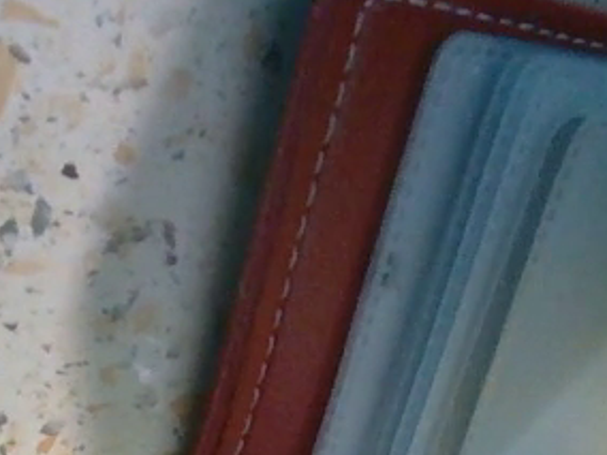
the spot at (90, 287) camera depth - 7 centimetres
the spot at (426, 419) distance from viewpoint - 9 centimetres
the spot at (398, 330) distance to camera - 8 centimetres
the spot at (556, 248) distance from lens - 9 centimetres
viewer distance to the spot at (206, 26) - 7 centimetres
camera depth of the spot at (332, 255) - 8 centimetres
